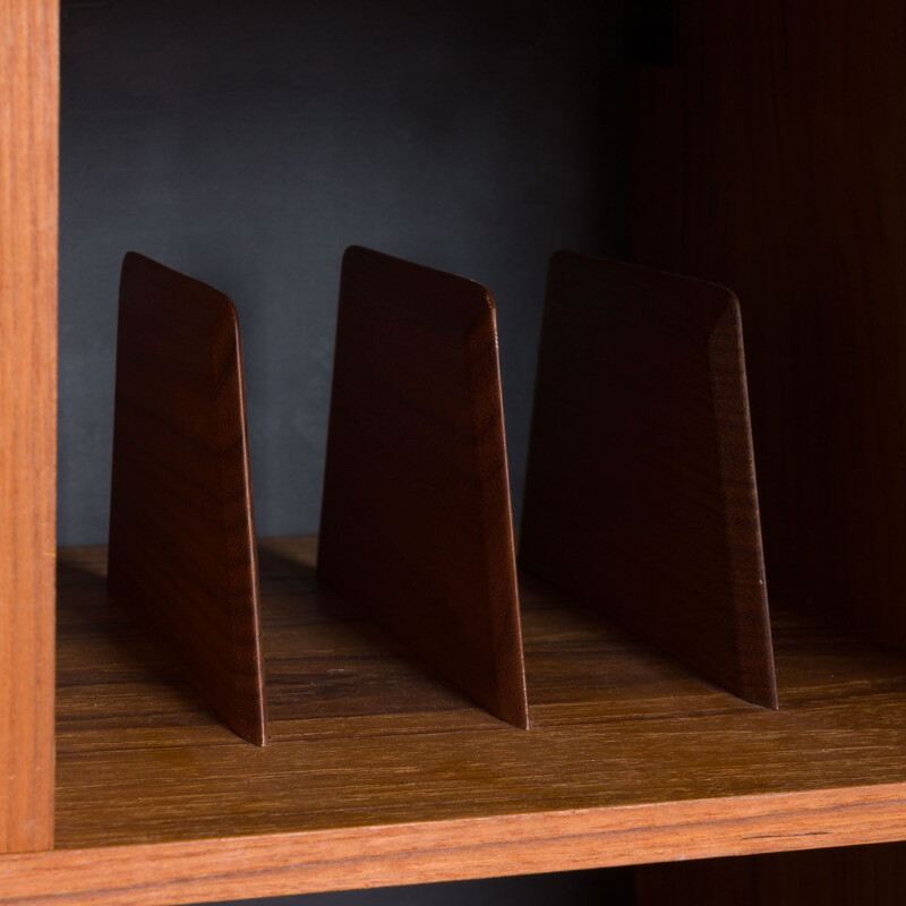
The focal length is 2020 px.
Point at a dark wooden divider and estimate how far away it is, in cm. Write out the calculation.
Position in the image: (424, 475)
Edges: (390, 257), (488, 709)
Apparent size = √((488 − 390)² + (709 − 257)²) = 463 px
Real size ≈ 19.7 cm
Depth = focal length × real size / apparent size = 2020 × 19.7 / 463 = 85.9 cm
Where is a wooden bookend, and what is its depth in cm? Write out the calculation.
Position in the image: (186, 487)
Edges: (155, 263), (240, 735)
Apparent size = √((240 − 155)² + (735 − 263)²) = 480 px
Real size ≈ 19.8 cm
Depth = focal length × real size / apparent size = 2020 × 19.8 / 480 = 83.3 cm
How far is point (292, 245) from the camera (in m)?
1.11
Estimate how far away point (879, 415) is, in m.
0.90
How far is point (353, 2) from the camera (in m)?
1.09
